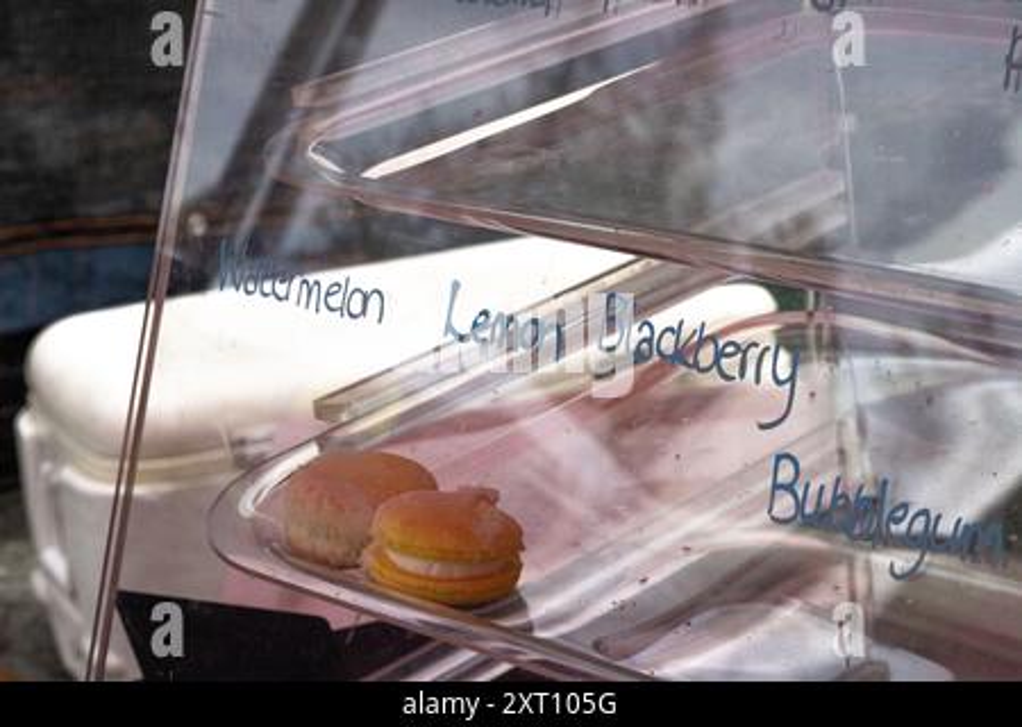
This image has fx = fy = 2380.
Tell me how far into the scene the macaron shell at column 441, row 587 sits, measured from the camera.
75 centimeters
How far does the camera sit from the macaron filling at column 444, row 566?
75 centimeters
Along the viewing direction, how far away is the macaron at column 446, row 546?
76 centimeters
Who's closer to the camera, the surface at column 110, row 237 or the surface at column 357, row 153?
the surface at column 357, row 153
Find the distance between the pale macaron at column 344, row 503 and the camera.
78 centimeters
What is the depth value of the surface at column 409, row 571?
76 centimeters
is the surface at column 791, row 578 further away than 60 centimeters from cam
yes
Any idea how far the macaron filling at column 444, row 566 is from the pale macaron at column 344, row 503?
5 centimeters
